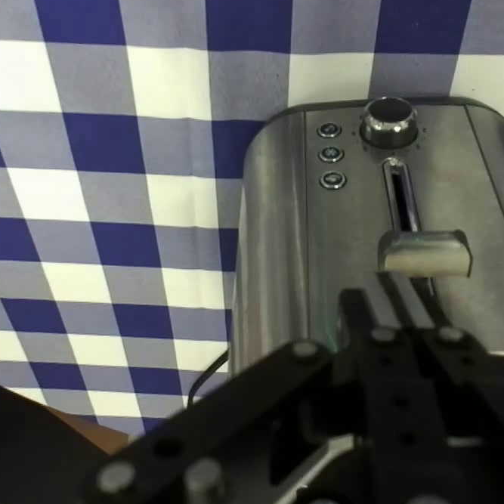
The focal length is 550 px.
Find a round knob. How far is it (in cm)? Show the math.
Position in the image: (388, 130)
Edges: (362, 123), (416, 123)
Size in pixels = 416 - 362 = 54 px
True size ~ 2.5 cm
Distance = focal length * true size / size in pixels = 550 * 2.5 / 54 = 25.5 cm
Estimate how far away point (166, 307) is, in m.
0.440
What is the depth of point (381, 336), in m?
0.129
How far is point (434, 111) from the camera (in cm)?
28.1
